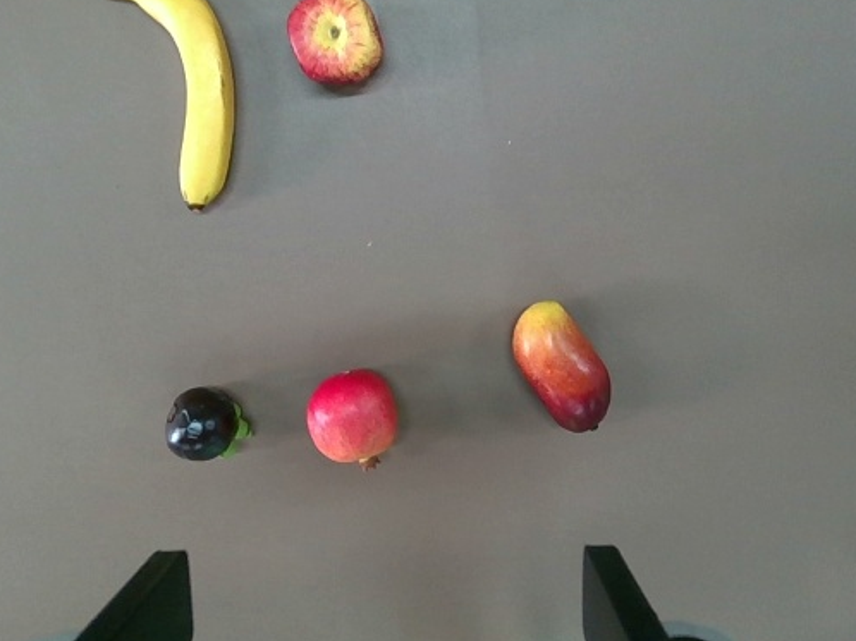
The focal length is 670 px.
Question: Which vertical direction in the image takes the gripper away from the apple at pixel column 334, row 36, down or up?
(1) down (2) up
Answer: (1) down

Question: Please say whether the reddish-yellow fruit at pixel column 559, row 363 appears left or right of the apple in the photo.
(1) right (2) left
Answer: (1) right

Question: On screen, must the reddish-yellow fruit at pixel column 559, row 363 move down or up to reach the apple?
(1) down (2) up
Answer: (2) up

